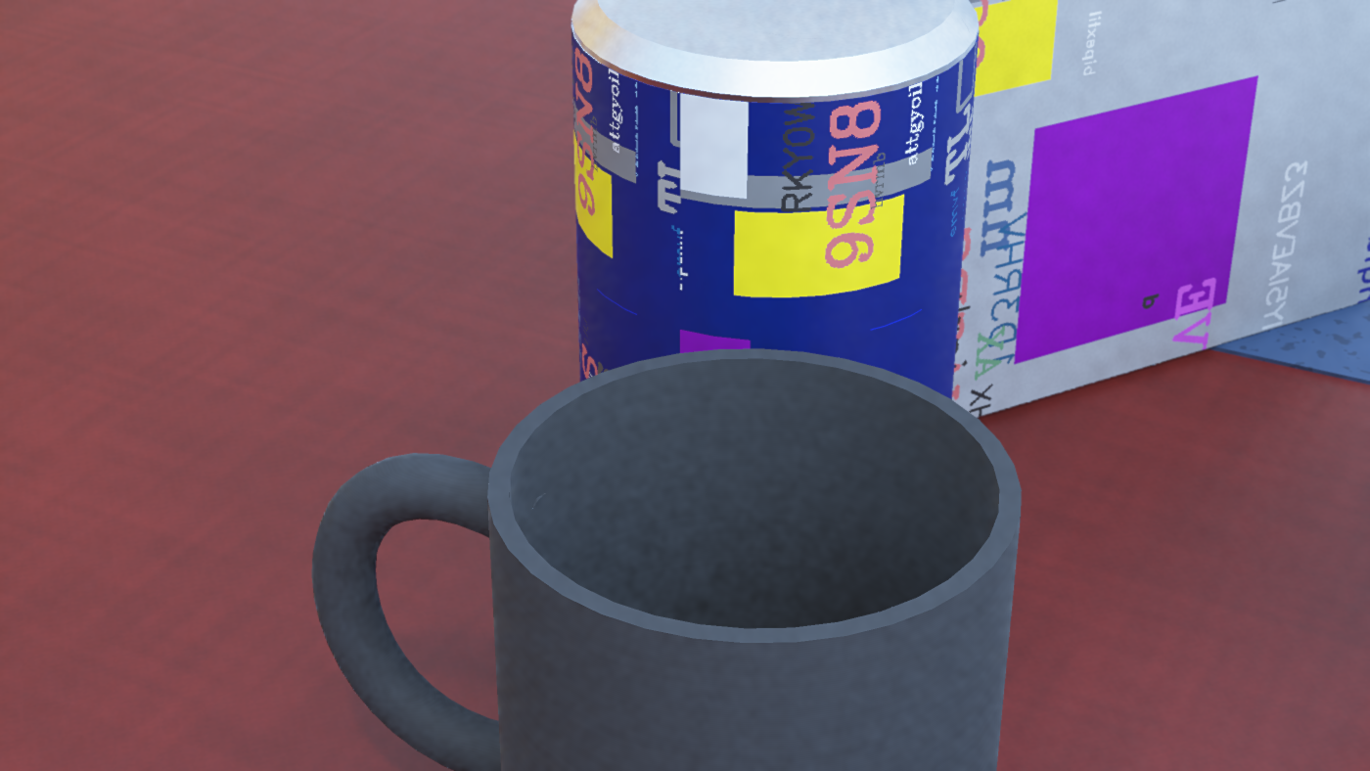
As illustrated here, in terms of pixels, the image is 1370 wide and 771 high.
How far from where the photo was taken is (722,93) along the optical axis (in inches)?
13.47

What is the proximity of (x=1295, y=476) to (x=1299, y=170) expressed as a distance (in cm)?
7.3

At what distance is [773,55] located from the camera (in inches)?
13.57

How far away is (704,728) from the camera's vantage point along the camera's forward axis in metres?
0.292

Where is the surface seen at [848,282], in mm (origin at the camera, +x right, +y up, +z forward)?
(26, 16, 360)

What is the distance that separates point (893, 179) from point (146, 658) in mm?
166

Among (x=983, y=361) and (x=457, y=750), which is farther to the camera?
(x=983, y=361)

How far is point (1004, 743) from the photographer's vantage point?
395 mm

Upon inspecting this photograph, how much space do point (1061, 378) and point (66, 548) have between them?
21.1 cm

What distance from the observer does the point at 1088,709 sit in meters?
0.403

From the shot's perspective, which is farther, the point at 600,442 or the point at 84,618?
the point at 84,618

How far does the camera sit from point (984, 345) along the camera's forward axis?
476 millimetres

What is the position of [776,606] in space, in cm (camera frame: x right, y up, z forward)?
(1.5, -3.6, 36.7)

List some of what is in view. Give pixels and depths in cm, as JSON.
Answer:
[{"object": "mug", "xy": [714, 541], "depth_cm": 36.1}]

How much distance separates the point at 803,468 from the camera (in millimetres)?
353

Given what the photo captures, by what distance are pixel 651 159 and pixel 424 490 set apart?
0.063 m

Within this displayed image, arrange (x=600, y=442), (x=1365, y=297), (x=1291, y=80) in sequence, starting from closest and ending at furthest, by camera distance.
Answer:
(x=600, y=442), (x=1291, y=80), (x=1365, y=297)

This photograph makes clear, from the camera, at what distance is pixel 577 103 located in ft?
1.209
